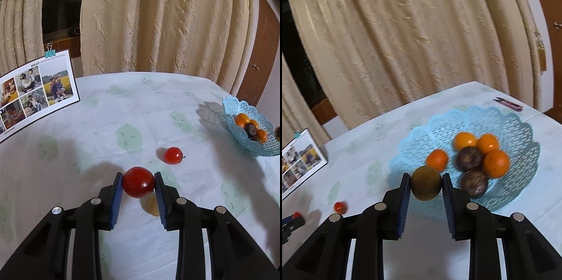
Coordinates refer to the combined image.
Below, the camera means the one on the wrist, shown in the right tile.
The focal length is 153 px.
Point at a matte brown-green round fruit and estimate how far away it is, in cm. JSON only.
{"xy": [426, 186], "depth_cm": 11.2}
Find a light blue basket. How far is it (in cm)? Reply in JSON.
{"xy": [521, 131], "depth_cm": 19.6}
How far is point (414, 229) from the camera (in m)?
0.184
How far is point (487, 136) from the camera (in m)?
0.224
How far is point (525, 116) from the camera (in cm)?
27.9
